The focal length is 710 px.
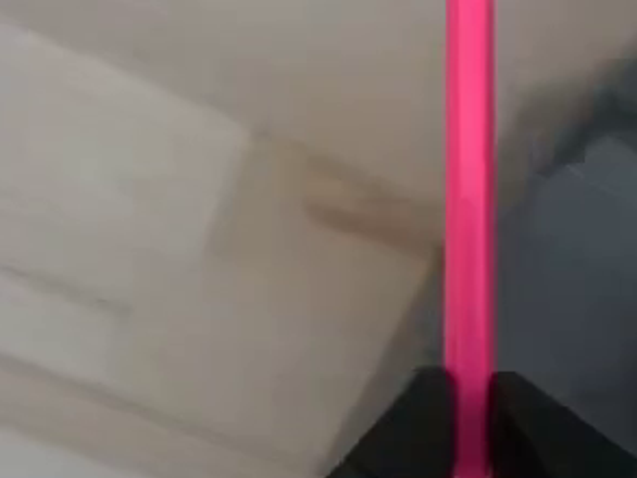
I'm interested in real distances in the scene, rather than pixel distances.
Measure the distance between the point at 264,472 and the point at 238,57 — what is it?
0.444ft

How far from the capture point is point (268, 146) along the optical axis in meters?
0.22

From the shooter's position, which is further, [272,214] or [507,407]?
[272,214]

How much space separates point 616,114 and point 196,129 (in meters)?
0.13

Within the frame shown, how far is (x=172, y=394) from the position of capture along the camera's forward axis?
0.769ft

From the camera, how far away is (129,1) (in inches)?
8.37

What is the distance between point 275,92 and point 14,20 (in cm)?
7.5

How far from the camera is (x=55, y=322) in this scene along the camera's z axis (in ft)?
0.76

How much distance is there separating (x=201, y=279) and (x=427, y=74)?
0.10 m

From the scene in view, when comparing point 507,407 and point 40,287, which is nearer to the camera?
point 507,407

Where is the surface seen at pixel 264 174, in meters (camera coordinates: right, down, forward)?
(-0.016, -0.020, 0.221)

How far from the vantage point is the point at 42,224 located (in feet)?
0.74

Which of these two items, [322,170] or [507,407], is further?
[322,170]

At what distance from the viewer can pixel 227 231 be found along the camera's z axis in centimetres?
22.4

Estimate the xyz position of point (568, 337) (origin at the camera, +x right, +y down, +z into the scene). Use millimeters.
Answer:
(85, 34, 229)

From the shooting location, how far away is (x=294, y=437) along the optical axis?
0.24 metres

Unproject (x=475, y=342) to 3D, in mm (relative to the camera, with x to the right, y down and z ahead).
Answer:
(22, 14, 95)

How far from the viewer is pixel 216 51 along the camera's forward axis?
21.5 cm

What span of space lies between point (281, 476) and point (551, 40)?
0.17 m

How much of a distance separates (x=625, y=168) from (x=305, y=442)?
0.459ft

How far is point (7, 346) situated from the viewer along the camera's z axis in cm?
23.2
